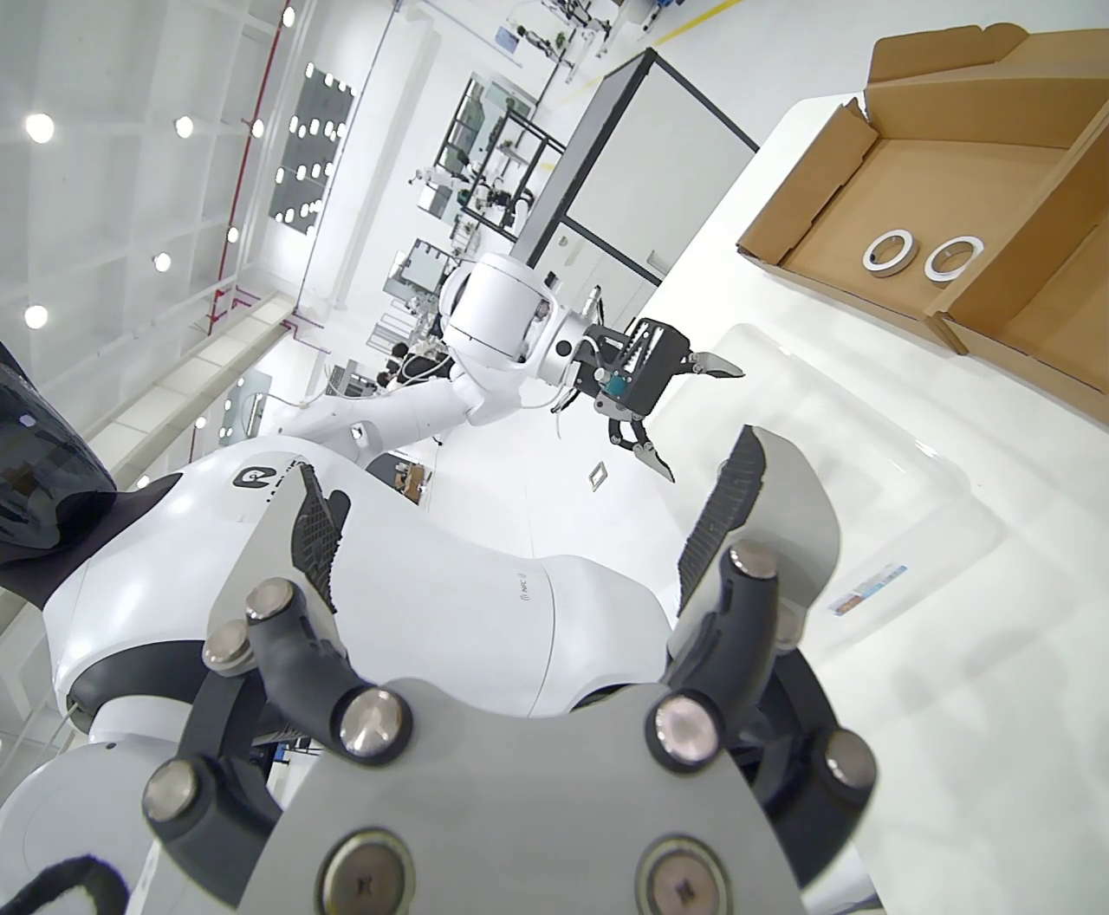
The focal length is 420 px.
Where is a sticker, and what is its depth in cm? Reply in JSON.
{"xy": [876, 582], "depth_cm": 33.2}
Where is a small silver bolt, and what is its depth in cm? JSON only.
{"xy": [167, 808], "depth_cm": 5.4}
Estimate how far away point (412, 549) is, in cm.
44.8
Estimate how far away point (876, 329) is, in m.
0.413
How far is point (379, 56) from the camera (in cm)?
399.6
